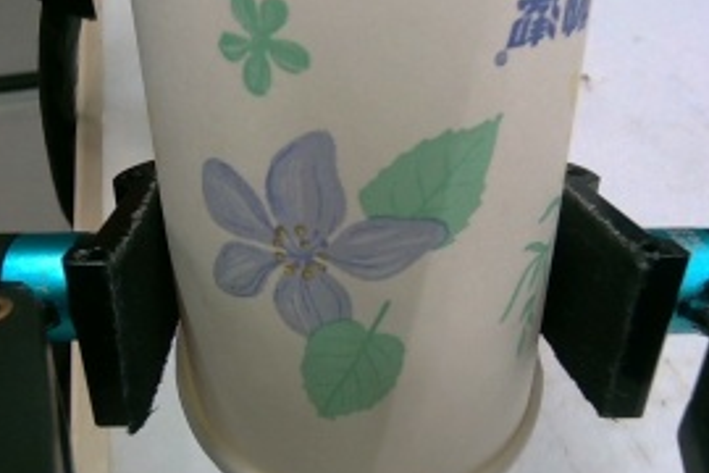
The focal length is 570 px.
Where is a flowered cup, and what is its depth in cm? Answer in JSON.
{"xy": [361, 38], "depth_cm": 6.1}
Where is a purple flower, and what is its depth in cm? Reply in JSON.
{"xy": [295, 245], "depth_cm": 7.3}
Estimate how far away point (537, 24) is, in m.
0.06
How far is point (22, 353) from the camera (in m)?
0.06
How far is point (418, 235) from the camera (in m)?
0.07
